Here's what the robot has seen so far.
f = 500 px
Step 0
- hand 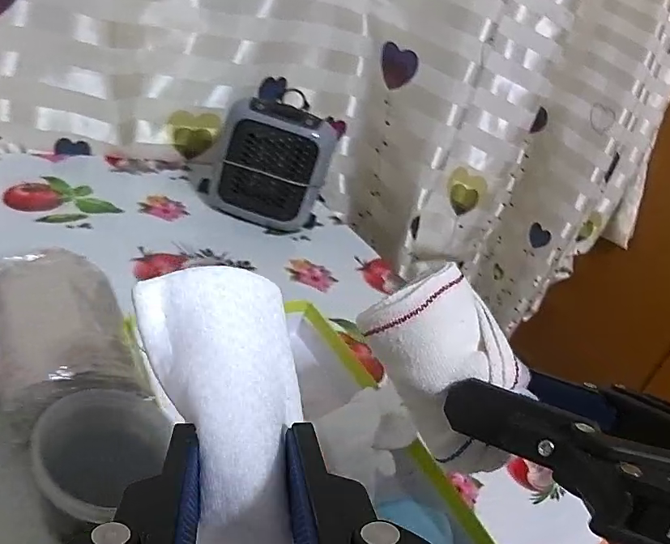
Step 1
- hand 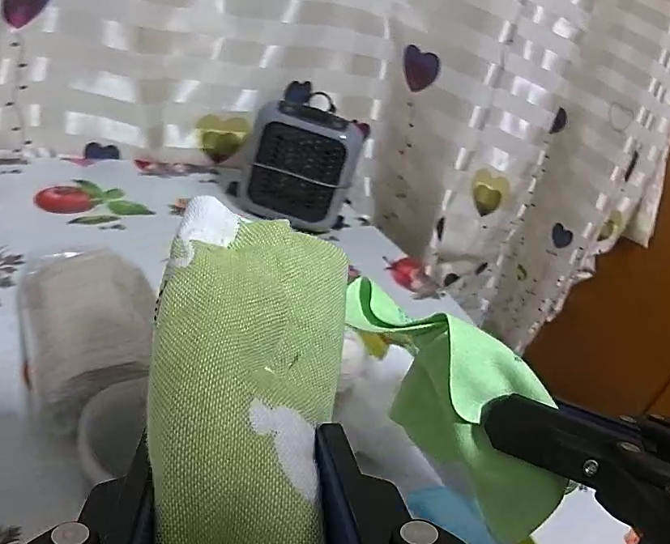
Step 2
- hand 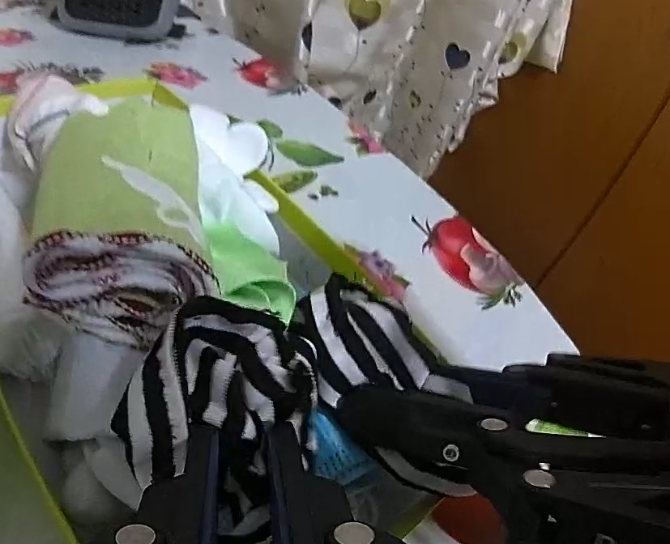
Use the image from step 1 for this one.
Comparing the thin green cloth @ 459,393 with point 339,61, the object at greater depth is point 339,61.
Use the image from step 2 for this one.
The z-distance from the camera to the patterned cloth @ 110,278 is 12 cm.
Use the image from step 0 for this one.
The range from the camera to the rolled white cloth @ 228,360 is 12 cm.
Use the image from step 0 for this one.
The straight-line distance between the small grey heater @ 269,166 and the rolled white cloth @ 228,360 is 42 cm.
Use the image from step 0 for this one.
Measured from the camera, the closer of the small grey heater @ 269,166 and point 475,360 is point 475,360.
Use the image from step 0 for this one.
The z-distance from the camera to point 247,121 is 50 cm.
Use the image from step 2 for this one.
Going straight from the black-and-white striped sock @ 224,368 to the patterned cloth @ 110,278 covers 4 cm.
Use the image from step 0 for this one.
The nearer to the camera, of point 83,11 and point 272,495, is point 272,495.
